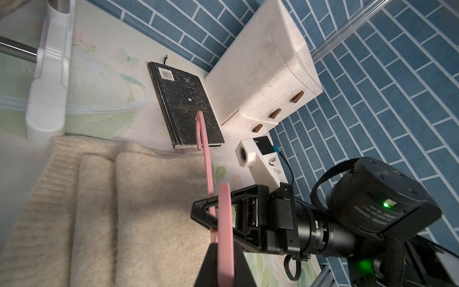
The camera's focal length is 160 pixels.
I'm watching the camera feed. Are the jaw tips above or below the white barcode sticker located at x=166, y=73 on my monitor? below
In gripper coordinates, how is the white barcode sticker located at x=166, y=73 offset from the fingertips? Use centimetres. 14.4 left / 7.5 up / 37.9 forward
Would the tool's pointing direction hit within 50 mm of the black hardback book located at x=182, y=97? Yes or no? no
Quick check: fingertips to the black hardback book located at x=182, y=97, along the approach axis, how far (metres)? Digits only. 0.354
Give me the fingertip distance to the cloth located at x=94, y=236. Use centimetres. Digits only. 17.7
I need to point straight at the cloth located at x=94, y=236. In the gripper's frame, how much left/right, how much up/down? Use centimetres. 14.9 left / 7.4 down
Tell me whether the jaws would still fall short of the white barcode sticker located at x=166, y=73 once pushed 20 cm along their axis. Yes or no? yes
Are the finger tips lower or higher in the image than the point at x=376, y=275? higher
